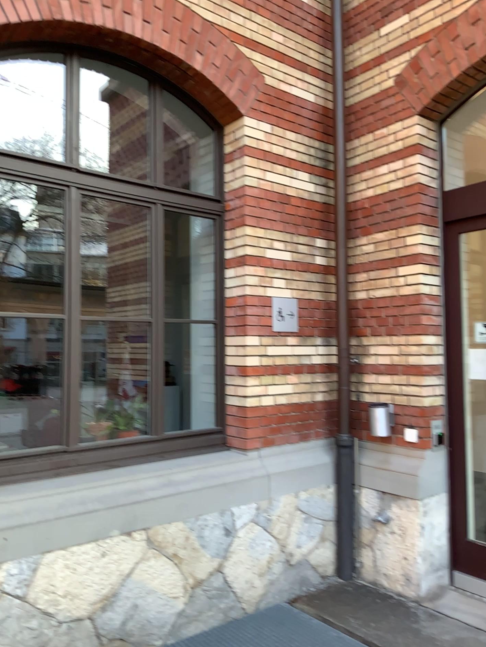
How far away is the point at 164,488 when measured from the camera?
3.23 m

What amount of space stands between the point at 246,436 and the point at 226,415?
215 millimetres

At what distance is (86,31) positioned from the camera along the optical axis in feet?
10.3

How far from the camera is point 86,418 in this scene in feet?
11.5

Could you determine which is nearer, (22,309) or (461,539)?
(22,309)

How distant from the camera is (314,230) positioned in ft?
14.0

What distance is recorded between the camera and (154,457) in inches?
138

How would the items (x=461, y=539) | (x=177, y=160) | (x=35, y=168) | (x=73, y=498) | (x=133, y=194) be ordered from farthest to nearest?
(x=177, y=160)
(x=461, y=539)
(x=133, y=194)
(x=35, y=168)
(x=73, y=498)

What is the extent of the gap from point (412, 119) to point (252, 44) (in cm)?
127

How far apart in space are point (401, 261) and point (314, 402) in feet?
4.09

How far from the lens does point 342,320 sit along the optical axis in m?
4.26

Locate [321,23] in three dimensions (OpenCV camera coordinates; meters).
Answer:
(0.61, -2.32, 4.20)

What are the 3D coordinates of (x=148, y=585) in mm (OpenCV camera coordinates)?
(-535, 1494, 3123)

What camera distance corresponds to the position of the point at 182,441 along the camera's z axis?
147 inches

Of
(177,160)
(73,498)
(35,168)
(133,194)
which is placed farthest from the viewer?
(177,160)

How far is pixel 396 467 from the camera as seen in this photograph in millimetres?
3800

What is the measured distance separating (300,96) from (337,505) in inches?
123

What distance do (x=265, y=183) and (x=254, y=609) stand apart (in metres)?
2.90

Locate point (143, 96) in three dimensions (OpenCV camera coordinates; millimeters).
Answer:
(-719, -1649, 3927)

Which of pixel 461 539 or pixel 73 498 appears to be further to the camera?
pixel 461 539

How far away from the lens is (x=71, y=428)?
3.21m

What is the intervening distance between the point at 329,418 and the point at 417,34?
2869 millimetres

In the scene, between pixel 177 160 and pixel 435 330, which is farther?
pixel 177 160
